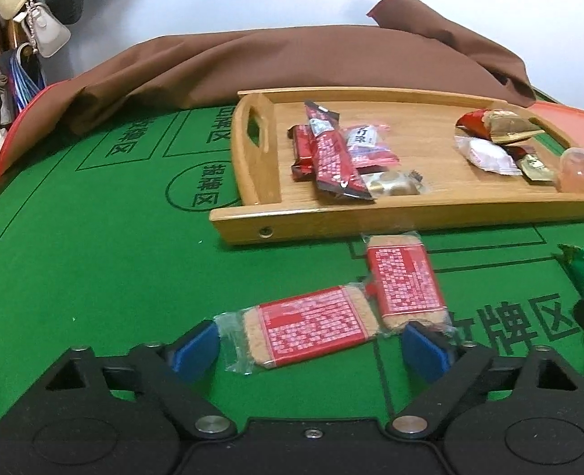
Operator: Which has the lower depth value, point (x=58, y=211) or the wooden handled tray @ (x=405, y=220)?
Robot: wooden handled tray @ (x=405, y=220)
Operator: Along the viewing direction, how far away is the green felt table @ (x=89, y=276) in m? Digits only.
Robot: 0.198
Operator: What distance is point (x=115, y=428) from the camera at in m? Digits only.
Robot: 0.053
